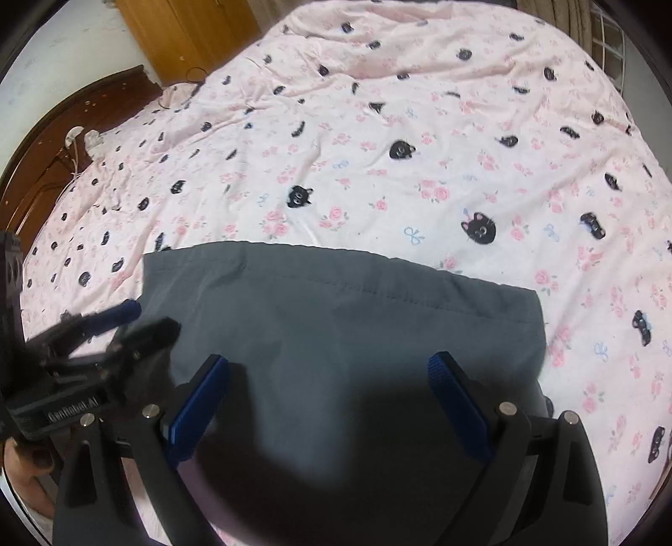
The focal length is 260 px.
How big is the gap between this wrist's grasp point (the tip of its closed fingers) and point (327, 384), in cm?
1.6

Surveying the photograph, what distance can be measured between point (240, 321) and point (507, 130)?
1.141 ft

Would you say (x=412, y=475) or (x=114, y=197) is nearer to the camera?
(x=412, y=475)

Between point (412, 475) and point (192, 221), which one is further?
point (192, 221)

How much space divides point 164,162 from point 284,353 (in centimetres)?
65.2

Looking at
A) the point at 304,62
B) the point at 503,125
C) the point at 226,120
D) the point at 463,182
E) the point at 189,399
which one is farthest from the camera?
the point at 226,120

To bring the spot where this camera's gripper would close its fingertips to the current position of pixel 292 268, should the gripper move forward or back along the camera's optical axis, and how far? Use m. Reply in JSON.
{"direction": "forward", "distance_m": 0.021}

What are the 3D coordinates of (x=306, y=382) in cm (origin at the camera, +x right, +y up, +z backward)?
(-1.1, -4.8, -12.0)

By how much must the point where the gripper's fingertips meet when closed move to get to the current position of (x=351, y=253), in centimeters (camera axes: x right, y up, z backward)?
(1.2, 5.3, -1.5)

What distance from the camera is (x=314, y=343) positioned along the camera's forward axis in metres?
0.129

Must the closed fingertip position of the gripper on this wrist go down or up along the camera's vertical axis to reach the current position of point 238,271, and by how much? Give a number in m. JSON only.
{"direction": "up", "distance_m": 0.045}

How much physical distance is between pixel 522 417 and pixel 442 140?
0.273 meters

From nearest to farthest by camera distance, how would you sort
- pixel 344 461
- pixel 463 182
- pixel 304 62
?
1. pixel 344 461
2. pixel 463 182
3. pixel 304 62

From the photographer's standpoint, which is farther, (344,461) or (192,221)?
(192,221)

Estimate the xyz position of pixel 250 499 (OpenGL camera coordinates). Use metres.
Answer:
(-0.038, -0.107, -0.091)

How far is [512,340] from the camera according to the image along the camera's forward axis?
0.112 meters

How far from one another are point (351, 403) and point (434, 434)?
0.044 metres

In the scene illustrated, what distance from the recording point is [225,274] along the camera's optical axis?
0.162 m

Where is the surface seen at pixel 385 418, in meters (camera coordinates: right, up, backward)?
(0.027, -0.062, -0.107)

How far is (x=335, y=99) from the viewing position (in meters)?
0.359

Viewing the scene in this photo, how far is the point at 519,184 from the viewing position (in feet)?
0.591

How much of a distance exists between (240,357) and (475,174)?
9.55 inches

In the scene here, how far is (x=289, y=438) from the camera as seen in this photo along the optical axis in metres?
0.108

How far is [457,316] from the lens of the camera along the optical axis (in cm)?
12.3

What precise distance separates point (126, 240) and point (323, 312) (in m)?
0.432

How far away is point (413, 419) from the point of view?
0.104 metres

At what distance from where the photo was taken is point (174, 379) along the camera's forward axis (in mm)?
133
